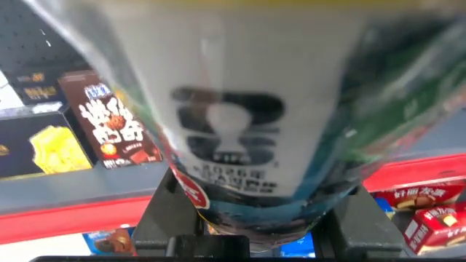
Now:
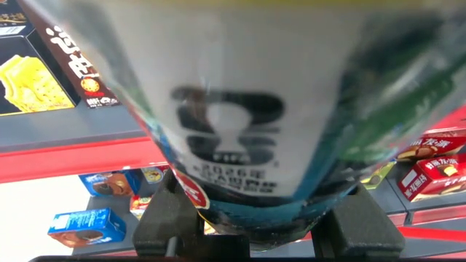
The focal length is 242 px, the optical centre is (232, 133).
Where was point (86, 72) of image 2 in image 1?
[107, 139]
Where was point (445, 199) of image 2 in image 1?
[452, 252]
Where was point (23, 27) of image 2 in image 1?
[60, 105]
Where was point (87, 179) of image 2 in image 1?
[89, 236]
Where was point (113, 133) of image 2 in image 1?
[126, 192]
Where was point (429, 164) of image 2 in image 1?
[428, 214]
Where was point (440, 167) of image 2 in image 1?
[439, 216]
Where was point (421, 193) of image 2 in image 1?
[426, 245]
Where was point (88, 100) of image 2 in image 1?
[105, 162]
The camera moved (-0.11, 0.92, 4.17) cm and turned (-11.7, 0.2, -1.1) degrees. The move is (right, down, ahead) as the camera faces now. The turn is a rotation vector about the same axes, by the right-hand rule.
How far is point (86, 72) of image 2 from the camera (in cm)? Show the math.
In image 1: (107, 139)
Lens distortion: small
Corrected for the turn = (107, 139) rotated by (11.7, -0.2, 1.1) degrees = (104, 87)
Disparity in x = 104 - 86 = 18 px
Pixels from centre = 104 - 232 = -128 px
Depth = (focal length × move right - pixels from centre × move ahead) / disparity = (242 × (-0.11) - (-128) × 4.17) / 18 = (-26.62 - (-533.76)) / 18 = 507.14 / 18 = 28.2 cm
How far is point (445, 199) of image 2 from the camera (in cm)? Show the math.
In image 1: (452, 252)
Lens distortion: small
Corrected for the turn = (452, 252) rotated by (11.7, -0.2, 1.1) degrees = (432, 199)
Disparity in x = 432 - 445 = -13 px
Pixels from centre = 432 - 232 = 200 px
Depth = (focal length × move right - pixels from centre × move ahead) / disparity = (242 × (-0.11) - 200 × 4.17) / (-13) = (-26.62 - 834) / (-13) = -860.62 / (-13) = 66.2 cm
